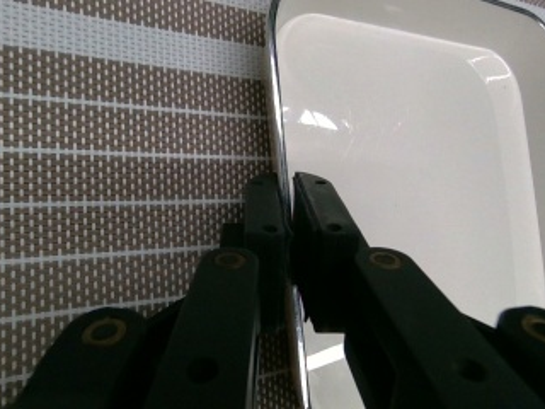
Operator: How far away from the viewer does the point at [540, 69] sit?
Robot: 16.6 cm
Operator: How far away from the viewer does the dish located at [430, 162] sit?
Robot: 14.1 cm
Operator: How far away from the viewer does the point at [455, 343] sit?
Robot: 5.4 cm
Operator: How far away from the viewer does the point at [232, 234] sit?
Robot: 8.4 cm
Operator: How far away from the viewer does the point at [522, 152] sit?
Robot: 17.1 cm
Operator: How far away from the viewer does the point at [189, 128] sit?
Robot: 10.1 cm
